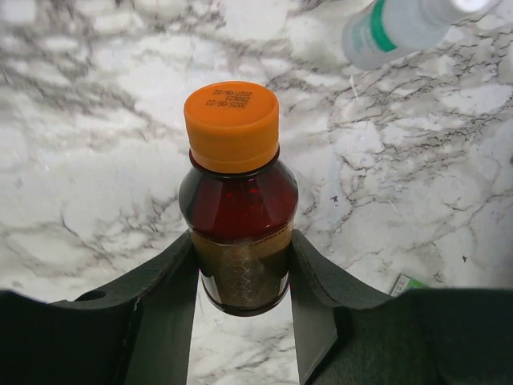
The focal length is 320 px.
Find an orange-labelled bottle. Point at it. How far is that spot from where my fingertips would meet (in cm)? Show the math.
Where the fingertips would meet: at (244, 236), depth ≈ 14.9 cm
Orange-labelled bottle: at (237, 196), depth ≈ 9.8 cm
Forward = object depth - fingertip depth = 9.8 - 14.9 = -5.1 cm
Right of the fingertips ≈ 0.0 cm
Down from the fingertips ≈ -1.9 cm
Straight-line distance = sqrt(forward^2 + right^2 + down^2) = sqrt((-5.1)^2 + 0.0^2 + (-1.9)^2) = 5.4 cm
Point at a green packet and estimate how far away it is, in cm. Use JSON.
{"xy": [405, 282], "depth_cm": 28.9}
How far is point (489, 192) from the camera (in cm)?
30.1
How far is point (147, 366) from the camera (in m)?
0.07
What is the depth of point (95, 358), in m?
0.06
